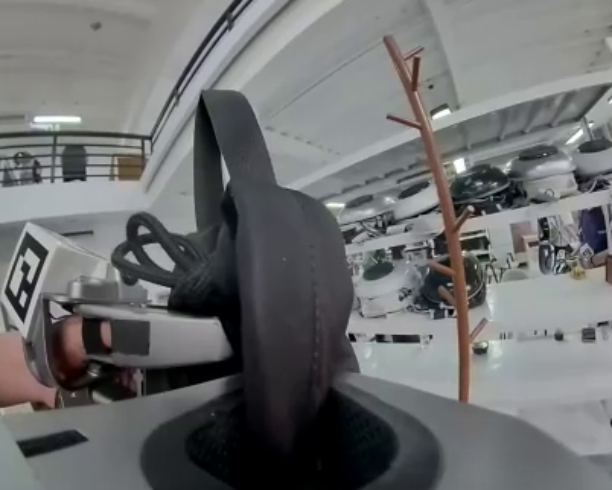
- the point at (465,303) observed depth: 55.9 centimetres
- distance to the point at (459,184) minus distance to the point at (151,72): -149.5 centimetres
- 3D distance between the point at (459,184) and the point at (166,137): 277.6 centimetres
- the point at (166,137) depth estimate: 224.0 centimetres
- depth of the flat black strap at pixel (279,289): 8.2 centimetres
